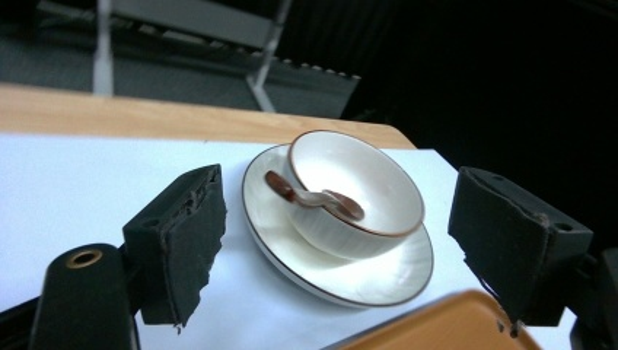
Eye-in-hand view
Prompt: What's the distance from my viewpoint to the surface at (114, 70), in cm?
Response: 145.0 cm, roughly.

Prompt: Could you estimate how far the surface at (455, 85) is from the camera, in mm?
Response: 1231 mm.

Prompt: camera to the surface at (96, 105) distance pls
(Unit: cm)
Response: The depth is 32.5 cm.

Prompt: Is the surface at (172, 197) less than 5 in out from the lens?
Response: yes

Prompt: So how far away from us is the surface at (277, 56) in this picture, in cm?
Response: Looks like 230.0 cm.

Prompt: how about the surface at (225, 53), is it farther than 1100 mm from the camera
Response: yes

